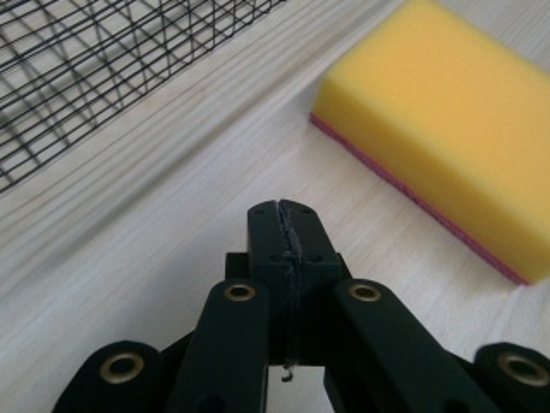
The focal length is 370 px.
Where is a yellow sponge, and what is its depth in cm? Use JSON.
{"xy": [480, 135], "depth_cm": 13.6}
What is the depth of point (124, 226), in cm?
14.2
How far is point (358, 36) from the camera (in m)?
0.19
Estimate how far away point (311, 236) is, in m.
0.09
